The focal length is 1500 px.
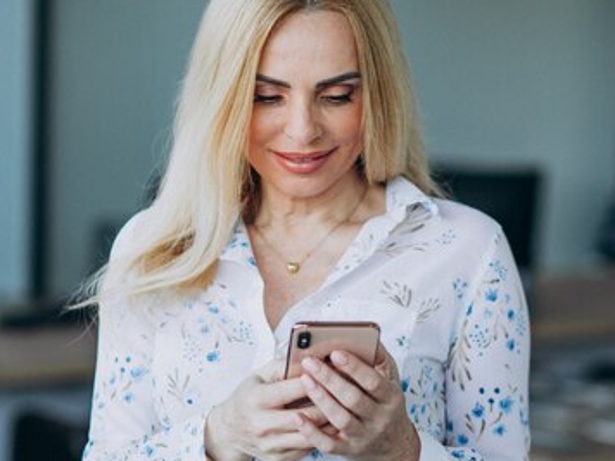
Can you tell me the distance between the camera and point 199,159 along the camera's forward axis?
5.57 ft

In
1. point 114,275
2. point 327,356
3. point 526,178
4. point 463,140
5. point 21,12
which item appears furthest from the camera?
point 463,140

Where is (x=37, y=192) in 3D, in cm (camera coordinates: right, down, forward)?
(-123, -17, 685)

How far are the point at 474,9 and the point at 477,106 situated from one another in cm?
53

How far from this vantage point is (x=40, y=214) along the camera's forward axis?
22.6ft

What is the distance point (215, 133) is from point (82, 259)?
18.1ft

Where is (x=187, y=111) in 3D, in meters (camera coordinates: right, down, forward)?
(-0.14, -0.14, 1.71)

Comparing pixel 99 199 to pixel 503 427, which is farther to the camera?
pixel 99 199

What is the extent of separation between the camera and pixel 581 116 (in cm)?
890

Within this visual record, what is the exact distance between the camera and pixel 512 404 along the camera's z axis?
1.64 meters

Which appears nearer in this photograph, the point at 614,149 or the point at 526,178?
the point at 526,178

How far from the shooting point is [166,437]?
1618 millimetres

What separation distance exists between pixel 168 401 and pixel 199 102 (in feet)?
1.10

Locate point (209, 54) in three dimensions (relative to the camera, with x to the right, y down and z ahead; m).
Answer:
(-0.11, -0.19, 1.65)

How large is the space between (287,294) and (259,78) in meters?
0.25

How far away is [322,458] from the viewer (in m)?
1.63

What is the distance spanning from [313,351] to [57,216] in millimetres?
5656

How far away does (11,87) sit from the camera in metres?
6.80

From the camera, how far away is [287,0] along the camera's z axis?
163 cm

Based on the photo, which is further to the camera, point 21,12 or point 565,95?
point 565,95

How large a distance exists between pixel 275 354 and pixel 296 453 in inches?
7.1

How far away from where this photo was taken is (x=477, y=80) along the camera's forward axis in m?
8.40

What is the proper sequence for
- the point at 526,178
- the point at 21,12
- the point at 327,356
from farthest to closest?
the point at 21,12
the point at 526,178
the point at 327,356
